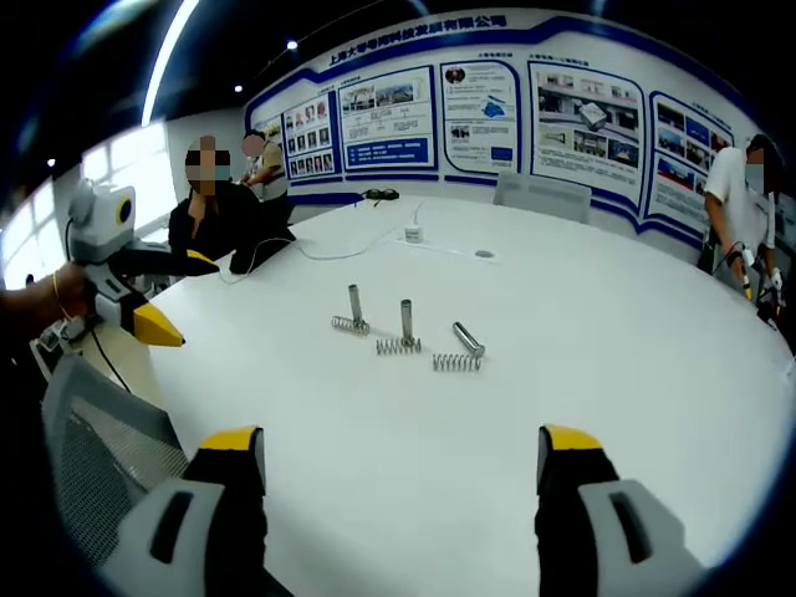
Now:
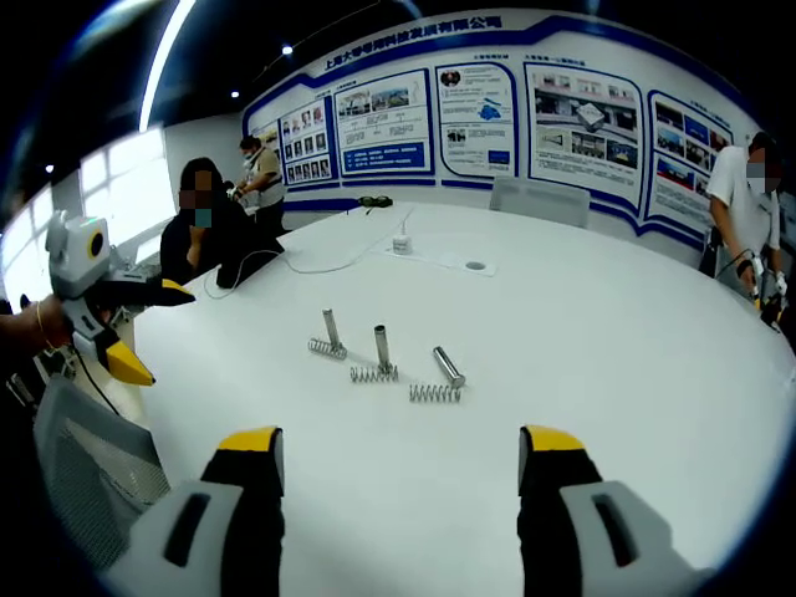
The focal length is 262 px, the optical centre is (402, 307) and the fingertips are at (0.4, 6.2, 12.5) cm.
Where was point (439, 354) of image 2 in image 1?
[458, 328]
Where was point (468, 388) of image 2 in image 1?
[487, 359]
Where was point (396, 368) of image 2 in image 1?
[419, 341]
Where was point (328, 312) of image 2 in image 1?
[353, 288]
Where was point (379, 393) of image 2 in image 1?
[403, 363]
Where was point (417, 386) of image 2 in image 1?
[440, 355]
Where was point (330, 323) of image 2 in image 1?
[354, 300]
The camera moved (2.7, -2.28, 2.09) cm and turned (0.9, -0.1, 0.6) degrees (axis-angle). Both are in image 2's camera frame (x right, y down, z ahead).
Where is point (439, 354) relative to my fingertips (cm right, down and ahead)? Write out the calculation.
In image 1: (458, 328)
Lens distortion: small
With the camera's turn undone = (458, 328) rotated by (-0.9, 0.1, -0.6) degrees = (459, 332)
Parallax in y = 332 − 354 = -22 px
Pixels from centre = 332 − 307 = 25 px
Depth = (focal length × move down − pixels from centre × move ahead) ÷ parallax = (262 × (-2.28) − 25 × 2.09) ÷ (-22) = (-597.36 − 52.25) ÷ (-22) = -649.61 ÷ (-22) = 29.5 cm
Right of the camera = (x − centre x) × depth ÷ focal length = (439 − 402) × 29.5 ÷ 262 = 4.2 cm
Down from the camera = (y − centre y) × depth ÷ focal length = (354 − 307) × 29.5 ÷ 262 = 5.3 cm
Offset = (right, down, depth) − fingertips = (4.2, 5.3, 29.5) − (0.4, 6.2, 12.5) = (3.8, -0.9, 17.0) cm
If I closed now, would that point be between the fingertips? no
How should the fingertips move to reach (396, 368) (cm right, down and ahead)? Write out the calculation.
In image 1: (419, 341)
Lens distortion: small
With the camera's turn undone = (419, 341) rotated by (-0.9, 0.1, -0.6) degrees = (420, 345)
Parallax in x = 420 − 396 = 24 px
Pixels from centre = 420 − 402 = 18 px
Depth = (focal length × move right − pixels from centre × move ahead) ÷ parallax = (262 × 2.7 − 18 × 2.09) ÷ 24 = (707.4 − 37.62) ÷ 24 = 669.78 ÷ 24 = 27.9 cm
Right of the camera = (x − centre x) × depth ÷ focal length = (396 − 402) × 27.9 ÷ 262 = -0.6 cm
Down from the camera = (y − centre y) × depth ÷ focal length = (368 − 307) × 27.9 ÷ 262 = 6.5 cm
Offset = (right, down, depth) − fingertips = (-0.6, 6.5, 27.9) − (0.4, 6.2, 12.5) = (-1.0, 0.3, 15.4) cm
If I closed now, would that point be between the fingertips? no
